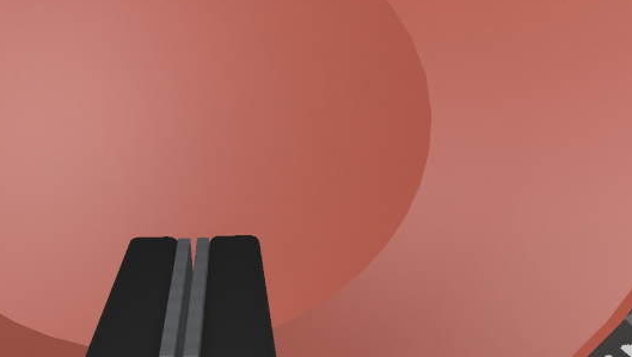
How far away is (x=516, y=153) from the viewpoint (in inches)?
3.84

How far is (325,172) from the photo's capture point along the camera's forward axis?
0.324 ft

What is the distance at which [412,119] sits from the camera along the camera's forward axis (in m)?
0.10

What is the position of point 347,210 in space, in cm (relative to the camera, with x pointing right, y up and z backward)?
(0.5, -0.5, -10.5)

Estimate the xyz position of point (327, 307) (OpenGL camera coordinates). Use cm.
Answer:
(0.2, -2.5, -11.8)

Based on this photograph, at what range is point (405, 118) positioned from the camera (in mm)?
96

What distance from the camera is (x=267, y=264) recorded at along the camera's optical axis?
10.8 centimetres

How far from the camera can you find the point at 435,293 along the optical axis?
11.4 centimetres

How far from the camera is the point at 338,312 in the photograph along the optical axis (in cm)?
11.8

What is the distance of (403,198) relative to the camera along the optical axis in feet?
0.35

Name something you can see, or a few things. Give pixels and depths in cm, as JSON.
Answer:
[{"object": "plate", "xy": [213, 81], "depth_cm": 8.4}]

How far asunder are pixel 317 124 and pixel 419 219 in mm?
28
